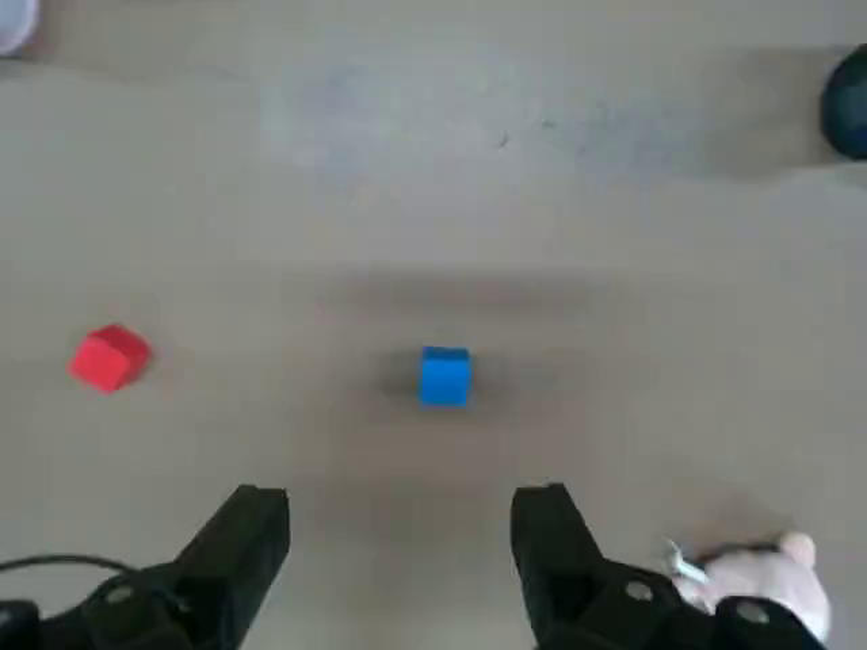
true width of the blue block at (442, 374):
4.0 cm
the red block at (109, 356) depth value:
38.5 cm
